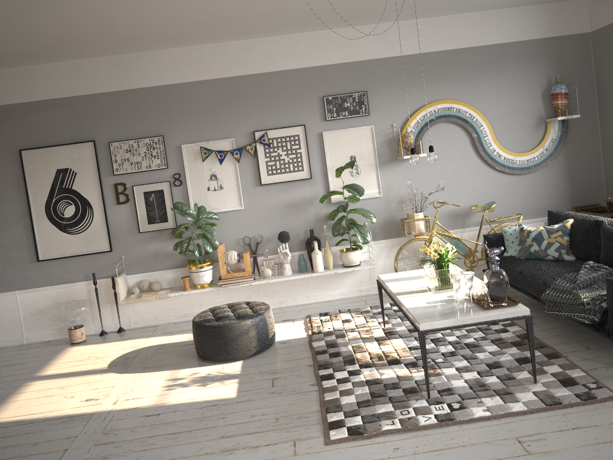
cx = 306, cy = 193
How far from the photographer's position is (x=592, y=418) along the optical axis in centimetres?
292

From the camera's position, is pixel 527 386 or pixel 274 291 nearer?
pixel 527 386

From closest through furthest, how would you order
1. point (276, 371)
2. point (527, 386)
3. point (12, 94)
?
point (527, 386) → point (276, 371) → point (12, 94)

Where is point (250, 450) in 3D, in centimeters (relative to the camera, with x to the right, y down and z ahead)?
(-32, 148, 306)

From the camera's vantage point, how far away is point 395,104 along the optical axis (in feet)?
19.5

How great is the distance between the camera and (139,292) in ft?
19.2

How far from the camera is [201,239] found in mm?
5922

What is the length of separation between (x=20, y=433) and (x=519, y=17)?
6.14 m

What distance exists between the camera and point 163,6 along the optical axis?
4.30 m

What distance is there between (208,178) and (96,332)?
212 cm

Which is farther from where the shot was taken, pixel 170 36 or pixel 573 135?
pixel 573 135

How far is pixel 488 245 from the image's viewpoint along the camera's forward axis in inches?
216

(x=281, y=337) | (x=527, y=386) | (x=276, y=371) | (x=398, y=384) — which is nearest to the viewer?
(x=527, y=386)

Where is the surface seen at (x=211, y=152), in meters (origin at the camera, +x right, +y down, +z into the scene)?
(-1.04, -0.45, 5.81)

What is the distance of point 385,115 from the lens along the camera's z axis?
5942 mm

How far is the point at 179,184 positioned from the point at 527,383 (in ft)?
13.1

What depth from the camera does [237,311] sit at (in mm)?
4743

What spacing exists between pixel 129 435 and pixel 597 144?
5.64 metres

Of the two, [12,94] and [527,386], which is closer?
[527,386]

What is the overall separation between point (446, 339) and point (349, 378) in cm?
100

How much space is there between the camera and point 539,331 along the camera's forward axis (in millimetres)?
4275

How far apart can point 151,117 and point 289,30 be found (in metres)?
1.78

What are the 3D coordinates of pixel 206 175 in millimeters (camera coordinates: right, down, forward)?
(-1110, -199, 5862)
